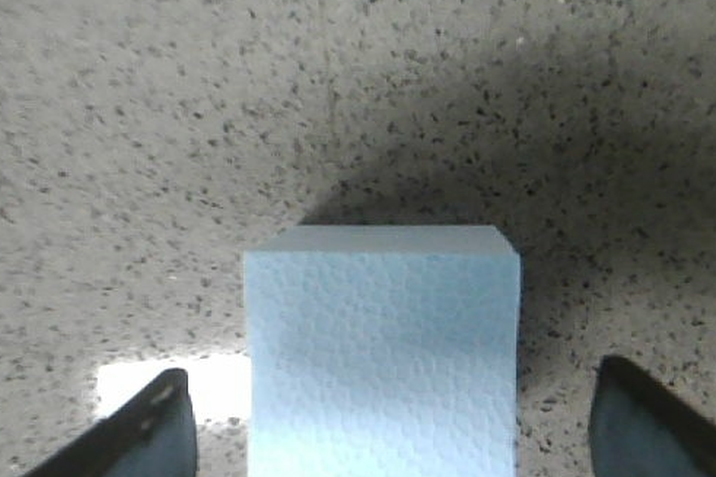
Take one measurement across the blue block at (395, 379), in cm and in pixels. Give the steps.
Physical span ≈ 5.7 cm
Edges: (253, 379), (515, 379)
Span in pixels = 515 − 253 = 262 px
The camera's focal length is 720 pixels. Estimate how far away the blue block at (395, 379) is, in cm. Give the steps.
Distance from the camera = focal length × physical span / span in pixels = 720 × 5.7 / 262 = 15.7 cm
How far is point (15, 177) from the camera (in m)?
0.219
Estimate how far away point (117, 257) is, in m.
0.219
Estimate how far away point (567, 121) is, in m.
0.209
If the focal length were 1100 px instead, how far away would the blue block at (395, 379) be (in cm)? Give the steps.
Distance from the camera = focal length × physical span / span in pixels = 1100 × 5.7 / 262 = 23.9 cm
